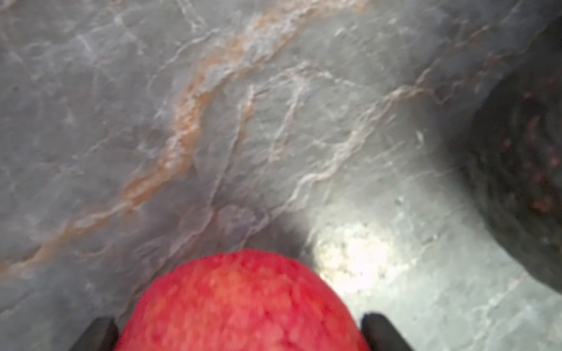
3D dist the spot at pixel (247, 323) to the spot at pixel (473, 278) ... 3.5 in
farthest of the spot at pixel (247, 323) and the spot at pixel (444, 194) ... the spot at pixel (444, 194)
the spot at pixel (247, 166) depth (from camera) ... 4.2 in
depth of the spot at pixel (473, 278) ... 5.3 in
the spot at pixel (6, 65) distance from lens ... 3.3 in
the spot at pixel (540, 47) camera depth ... 5.0 in
